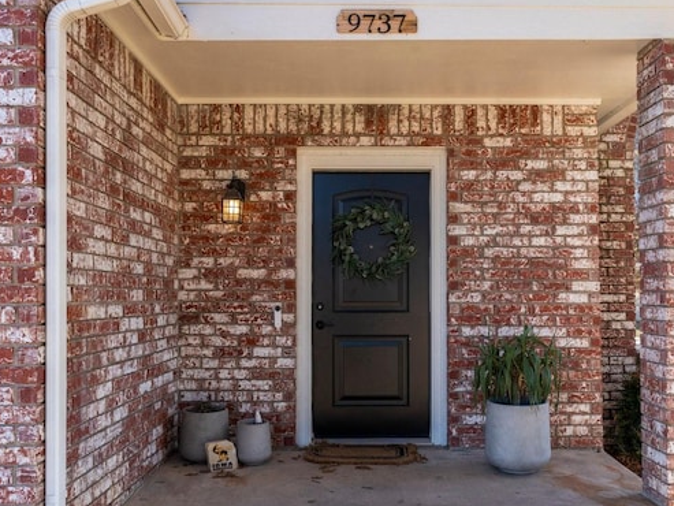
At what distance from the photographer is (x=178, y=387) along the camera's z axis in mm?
4472

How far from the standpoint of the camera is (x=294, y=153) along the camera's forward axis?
452cm

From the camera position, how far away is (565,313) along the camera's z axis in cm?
436

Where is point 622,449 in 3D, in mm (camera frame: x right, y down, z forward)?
(2222, 1527, 4972)

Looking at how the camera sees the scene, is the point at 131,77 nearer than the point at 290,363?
Yes

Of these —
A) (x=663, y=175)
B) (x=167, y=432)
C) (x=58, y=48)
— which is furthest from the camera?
(x=167, y=432)

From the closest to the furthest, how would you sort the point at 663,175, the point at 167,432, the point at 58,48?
the point at 58,48 → the point at 663,175 → the point at 167,432

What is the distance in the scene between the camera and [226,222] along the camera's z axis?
4490mm

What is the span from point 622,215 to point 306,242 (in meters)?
2.55

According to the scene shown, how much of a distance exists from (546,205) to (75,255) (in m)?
2.99

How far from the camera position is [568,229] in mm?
4388

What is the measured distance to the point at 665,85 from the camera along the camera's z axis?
321cm

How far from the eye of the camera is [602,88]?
4.16 meters

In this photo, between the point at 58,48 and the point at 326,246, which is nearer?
the point at 58,48

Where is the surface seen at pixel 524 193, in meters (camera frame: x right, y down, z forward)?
(1.28, -0.41, 4.41)

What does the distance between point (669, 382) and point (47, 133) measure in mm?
3021

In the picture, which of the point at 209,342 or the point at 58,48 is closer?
the point at 58,48

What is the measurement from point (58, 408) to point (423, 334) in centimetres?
257

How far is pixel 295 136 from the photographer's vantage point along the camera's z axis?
4.52 meters

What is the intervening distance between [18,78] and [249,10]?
46.1 inches

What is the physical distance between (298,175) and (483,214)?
4.25ft

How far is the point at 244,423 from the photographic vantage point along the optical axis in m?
4.05

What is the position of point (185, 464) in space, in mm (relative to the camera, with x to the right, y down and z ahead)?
(-927, 1294, 4064)
